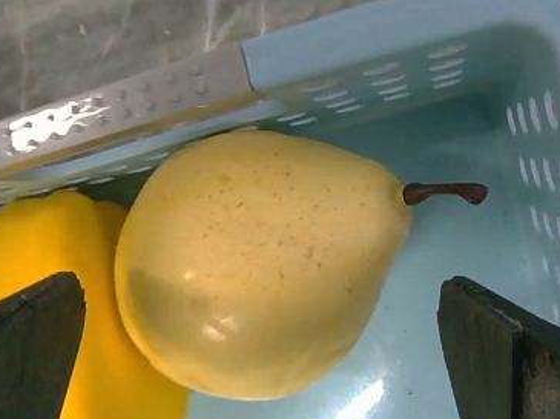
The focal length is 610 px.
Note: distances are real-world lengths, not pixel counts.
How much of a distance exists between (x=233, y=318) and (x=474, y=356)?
5.7cm

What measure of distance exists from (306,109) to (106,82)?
9.9cm

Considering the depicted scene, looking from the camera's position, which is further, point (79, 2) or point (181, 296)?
point (79, 2)

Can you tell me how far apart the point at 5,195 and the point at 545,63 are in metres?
0.159

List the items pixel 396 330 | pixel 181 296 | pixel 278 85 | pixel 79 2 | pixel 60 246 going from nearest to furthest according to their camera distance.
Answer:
1. pixel 278 85
2. pixel 181 296
3. pixel 60 246
4. pixel 396 330
5. pixel 79 2

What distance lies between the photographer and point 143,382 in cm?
18.3

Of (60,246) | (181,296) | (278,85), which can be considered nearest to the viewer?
(278,85)

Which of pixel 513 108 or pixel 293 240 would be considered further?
pixel 513 108

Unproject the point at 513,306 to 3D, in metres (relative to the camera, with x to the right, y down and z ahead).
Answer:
(0.045, 0.019, 0.117)

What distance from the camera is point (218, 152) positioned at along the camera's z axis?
159mm

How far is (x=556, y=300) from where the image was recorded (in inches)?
6.71

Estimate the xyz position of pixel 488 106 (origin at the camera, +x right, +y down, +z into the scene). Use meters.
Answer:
(0.067, -0.033, 0.194)

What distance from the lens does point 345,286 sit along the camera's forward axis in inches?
5.89

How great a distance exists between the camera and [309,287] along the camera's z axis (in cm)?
14.6

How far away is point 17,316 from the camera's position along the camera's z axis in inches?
4.53

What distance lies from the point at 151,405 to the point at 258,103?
0.338 feet

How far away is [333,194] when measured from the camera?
150 millimetres

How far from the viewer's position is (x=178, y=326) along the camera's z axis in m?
0.154

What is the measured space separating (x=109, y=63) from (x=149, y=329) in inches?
4.47

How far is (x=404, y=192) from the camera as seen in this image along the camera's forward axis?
0.505 feet

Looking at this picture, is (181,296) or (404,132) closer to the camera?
(181,296)

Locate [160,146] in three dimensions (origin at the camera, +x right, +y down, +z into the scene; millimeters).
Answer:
(-35, -18, 175)
